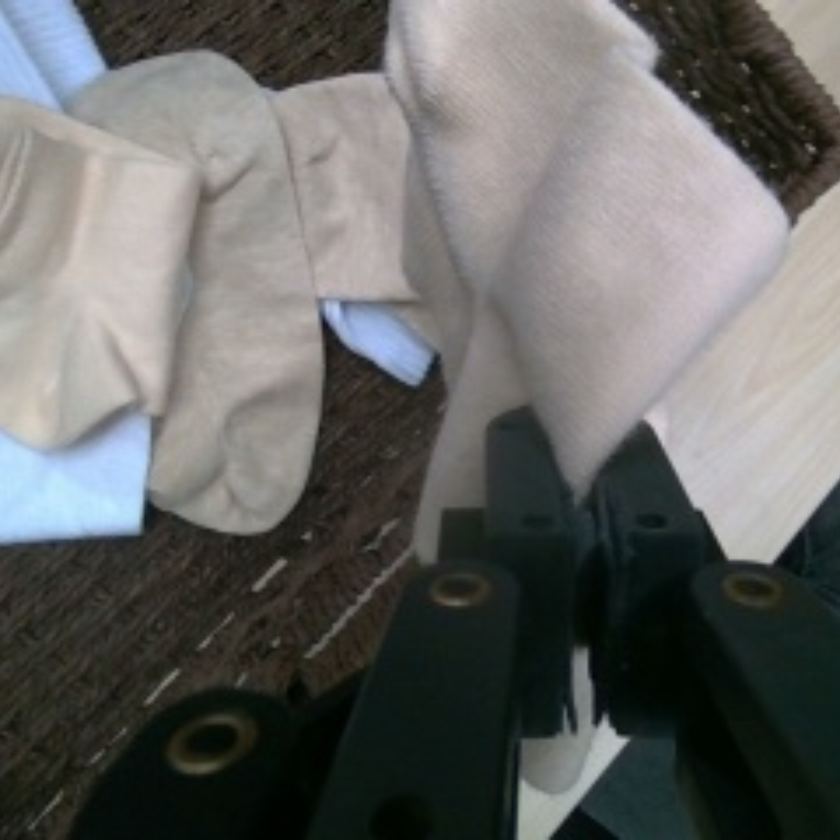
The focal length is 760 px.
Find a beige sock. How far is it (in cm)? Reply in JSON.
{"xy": [183, 103], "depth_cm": 24.8}
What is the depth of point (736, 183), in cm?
8.8
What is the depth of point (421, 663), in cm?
6.2
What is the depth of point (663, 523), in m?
0.08
